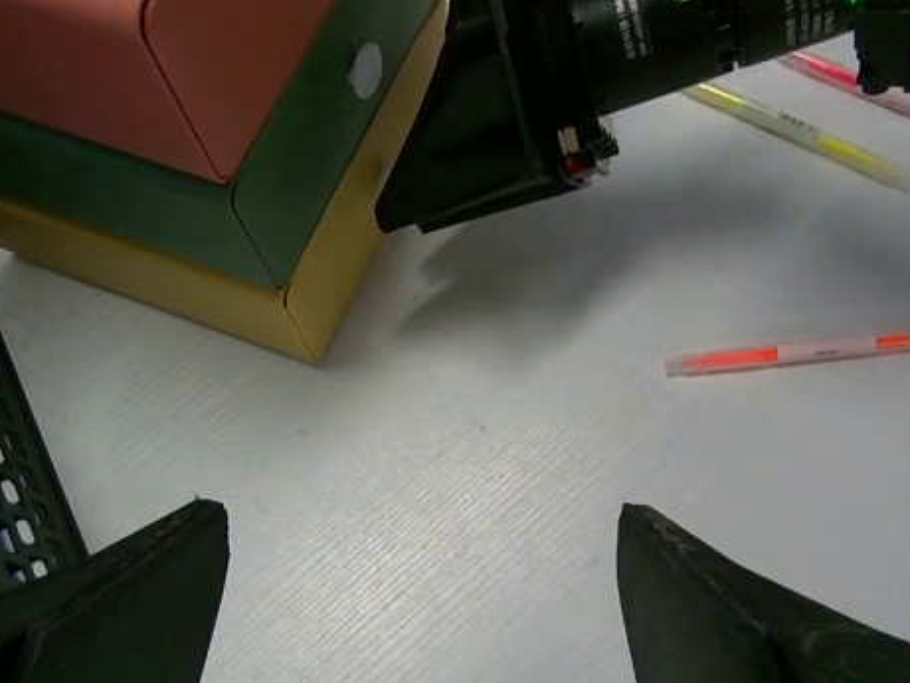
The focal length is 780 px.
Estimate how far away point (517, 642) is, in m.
0.351
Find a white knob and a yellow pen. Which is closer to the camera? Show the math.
White knob: at (366, 74), depth ≈ 32.2 cm
Yellow pen: at (730, 103), depth ≈ 43.4 cm
Compare the depths: 32.2 < 43.4
Answer: white knob
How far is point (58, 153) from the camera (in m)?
0.275
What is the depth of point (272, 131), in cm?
27.1
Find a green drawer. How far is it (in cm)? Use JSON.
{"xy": [248, 228], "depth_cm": 28.2}
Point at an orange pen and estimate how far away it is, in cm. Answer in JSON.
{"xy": [903, 341], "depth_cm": 38.2}
